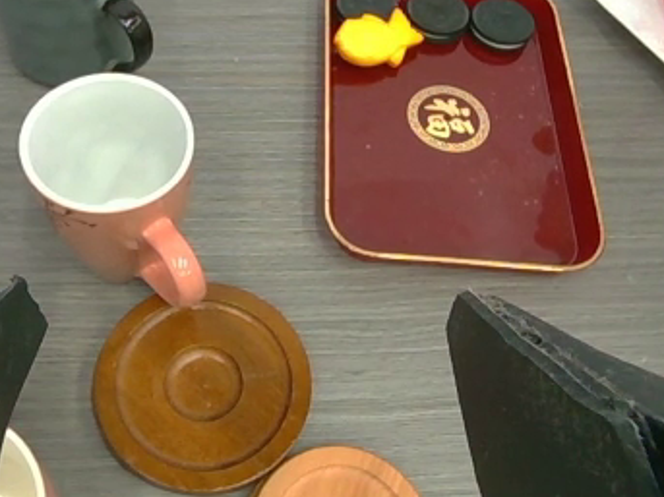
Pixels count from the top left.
The pink mug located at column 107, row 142, the dark red tray located at column 508, row 204: which is bigger in real life? -> the dark red tray
Someone wants to drag the pink mug to the dark red tray located at column 508, row 204. Do they drag it right or left in the picture? -> right
